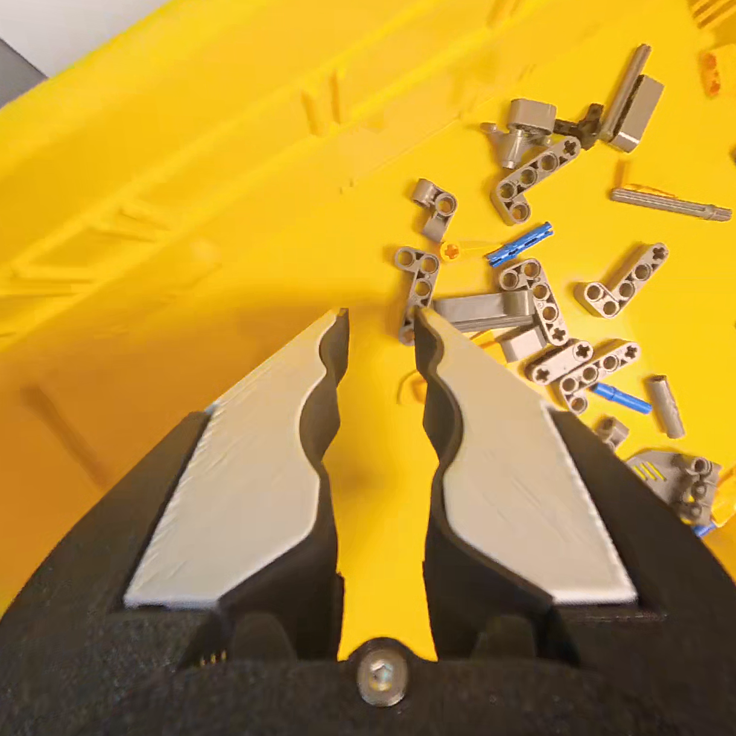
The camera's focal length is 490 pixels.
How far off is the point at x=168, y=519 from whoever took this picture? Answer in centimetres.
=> ~7 cm
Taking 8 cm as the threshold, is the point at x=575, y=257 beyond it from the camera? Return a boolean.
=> true
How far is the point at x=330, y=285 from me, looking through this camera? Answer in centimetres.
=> ~17 cm
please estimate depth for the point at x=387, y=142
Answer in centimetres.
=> ~14 cm
